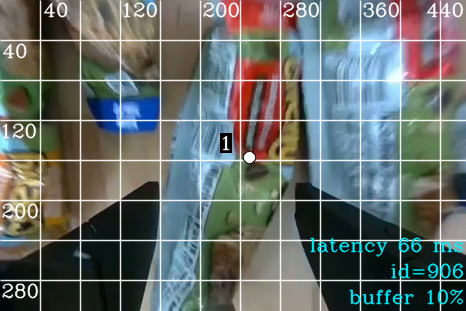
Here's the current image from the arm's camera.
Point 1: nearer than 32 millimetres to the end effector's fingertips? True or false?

true

